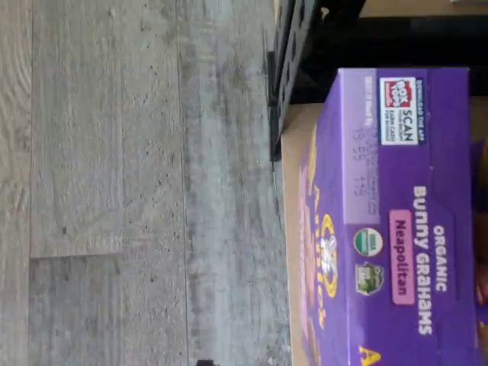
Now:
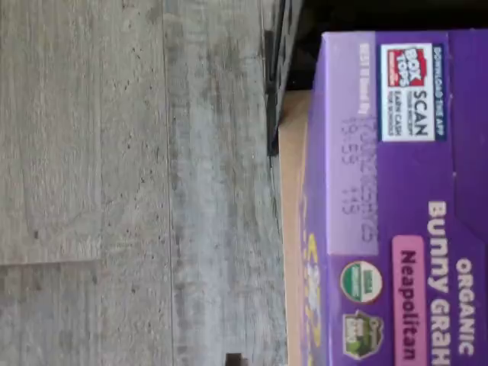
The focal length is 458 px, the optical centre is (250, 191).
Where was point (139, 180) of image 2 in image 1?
[156, 182]
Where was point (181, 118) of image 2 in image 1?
[193, 128]
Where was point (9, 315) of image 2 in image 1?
[40, 302]
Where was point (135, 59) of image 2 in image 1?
[152, 75]
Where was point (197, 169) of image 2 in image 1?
[207, 173]
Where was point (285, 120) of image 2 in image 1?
[287, 130]
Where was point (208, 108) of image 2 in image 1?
[217, 119]
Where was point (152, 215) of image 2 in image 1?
[168, 213]
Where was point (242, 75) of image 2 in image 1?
[247, 90]
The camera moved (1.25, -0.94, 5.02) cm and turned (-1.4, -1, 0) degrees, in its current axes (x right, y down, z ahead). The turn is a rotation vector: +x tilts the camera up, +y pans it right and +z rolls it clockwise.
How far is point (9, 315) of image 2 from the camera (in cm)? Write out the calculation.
Match in image 1: (40, 302)
Lens distortion: small
Corrected for the turn = (40, 302) rotated by (1.4, 1, 0) degrees = (51, 289)
Shift in x = 51 - 9 = 42 px
Pixels from centre = 51 - 250 = -199 px
Depth = (focal length * move right - pixels from centre * move ahead) / shift = (458 * 1.25 - (-199) * 5.02) / 42 = (572.5 - (-998.98)) / 42 = 1571.48 / 42 = 37.4 cm
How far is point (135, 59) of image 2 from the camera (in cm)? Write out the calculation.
Match in image 1: (152, 75)
Lens distortion: small
Corrected for the turn = (152, 75) rotated by (1.4, 1, 0) degrees = (160, 63)
Shift in x = 160 - 135 = 25 px
Pixels from centre = 160 - 250 = -90 px
Depth = (focal length * move right - pixels from centre * move ahead) / shift = (458 * 1.25 - (-90) * 5.02) / 25 = (572.5 - (-451.8)) / 25 = 1024.3 / 25 = 41.0 cm
